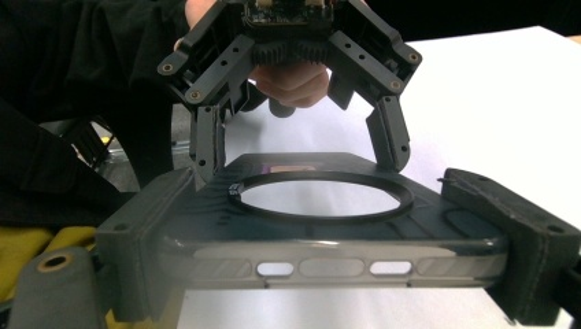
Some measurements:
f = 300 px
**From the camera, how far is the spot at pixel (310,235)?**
about 6.6 cm

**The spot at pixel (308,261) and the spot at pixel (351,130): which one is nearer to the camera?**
the spot at pixel (308,261)

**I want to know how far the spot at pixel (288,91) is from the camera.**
about 20.3 cm

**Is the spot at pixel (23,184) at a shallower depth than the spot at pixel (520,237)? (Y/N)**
N

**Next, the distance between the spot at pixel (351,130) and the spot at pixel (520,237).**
about 26.9 cm

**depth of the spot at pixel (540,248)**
about 6.1 cm

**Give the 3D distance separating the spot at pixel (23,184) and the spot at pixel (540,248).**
about 37.2 cm

